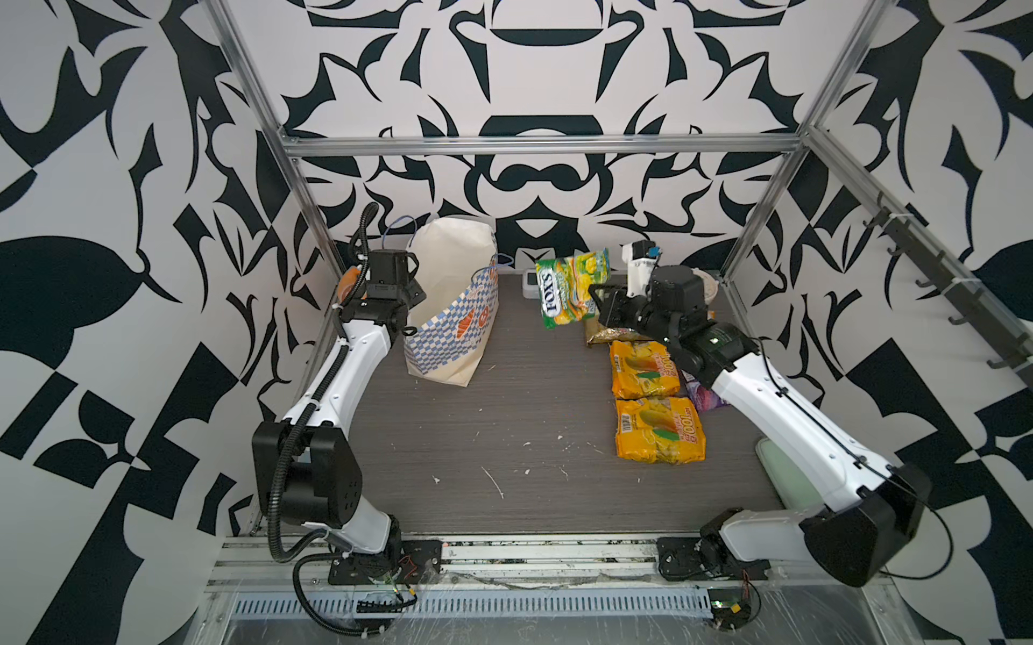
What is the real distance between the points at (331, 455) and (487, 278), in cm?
52.1
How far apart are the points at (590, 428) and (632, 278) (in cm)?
41.2
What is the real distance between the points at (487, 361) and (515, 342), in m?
0.091
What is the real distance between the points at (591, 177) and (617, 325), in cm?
53.3
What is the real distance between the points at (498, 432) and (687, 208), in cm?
78.0
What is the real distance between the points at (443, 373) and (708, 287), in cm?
78.4
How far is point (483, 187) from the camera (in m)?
1.062
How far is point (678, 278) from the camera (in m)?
0.543
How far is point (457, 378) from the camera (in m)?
0.956
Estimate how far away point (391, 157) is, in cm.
99.0
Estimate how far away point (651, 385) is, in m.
0.934
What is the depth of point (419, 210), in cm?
112.8
